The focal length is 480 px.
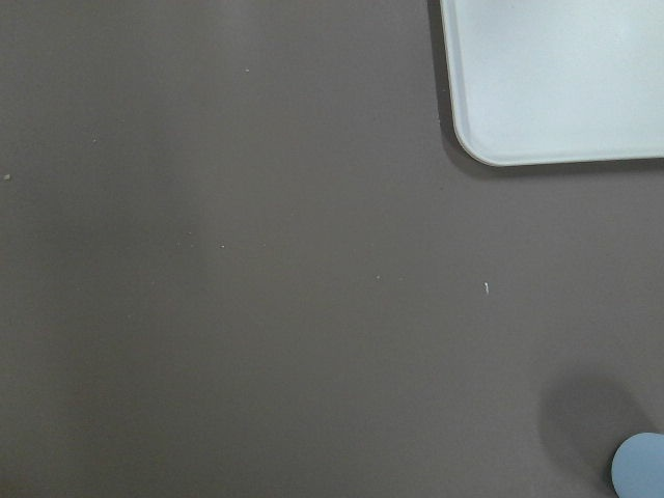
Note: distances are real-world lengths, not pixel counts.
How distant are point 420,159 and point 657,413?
10.20 inches

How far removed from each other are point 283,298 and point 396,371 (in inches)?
3.77

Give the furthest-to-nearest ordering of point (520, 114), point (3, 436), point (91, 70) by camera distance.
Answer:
1. point (520, 114)
2. point (91, 70)
3. point (3, 436)

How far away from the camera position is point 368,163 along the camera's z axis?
1.174ft

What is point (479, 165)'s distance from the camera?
0.366m

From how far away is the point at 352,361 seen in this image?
0.341m

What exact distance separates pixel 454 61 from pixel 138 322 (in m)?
0.301

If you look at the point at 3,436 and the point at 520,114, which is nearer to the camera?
the point at 3,436

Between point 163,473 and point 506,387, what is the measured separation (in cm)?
24.5

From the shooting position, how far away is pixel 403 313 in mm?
348

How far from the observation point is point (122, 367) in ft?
1.070

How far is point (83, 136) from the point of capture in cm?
34.1

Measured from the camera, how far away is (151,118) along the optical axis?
13.64 inches

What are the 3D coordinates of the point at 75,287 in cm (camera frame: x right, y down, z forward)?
(-17.6, 2.5, 32.9)

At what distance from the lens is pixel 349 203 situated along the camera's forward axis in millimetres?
353

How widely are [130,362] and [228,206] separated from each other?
0.126 metres

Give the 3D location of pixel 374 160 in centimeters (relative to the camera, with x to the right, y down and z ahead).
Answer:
(3.1, -6.8, 35.8)

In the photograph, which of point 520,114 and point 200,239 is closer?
point 200,239

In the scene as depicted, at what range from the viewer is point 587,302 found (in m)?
0.362

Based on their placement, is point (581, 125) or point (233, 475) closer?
point (233, 475)

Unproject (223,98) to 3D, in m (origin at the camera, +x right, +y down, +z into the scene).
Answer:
(-0.080, -0.112, 0.353)

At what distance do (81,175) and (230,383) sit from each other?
0.179 meters

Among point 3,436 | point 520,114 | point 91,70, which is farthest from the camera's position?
point 520,114
